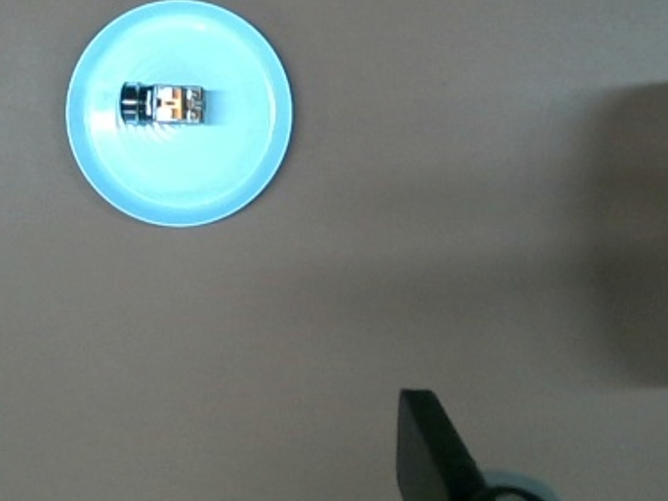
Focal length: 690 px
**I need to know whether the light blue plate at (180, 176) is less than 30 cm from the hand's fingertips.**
no

